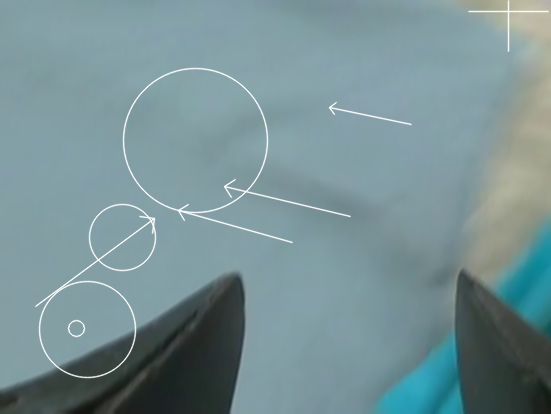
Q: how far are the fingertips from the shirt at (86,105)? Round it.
20 centimetres

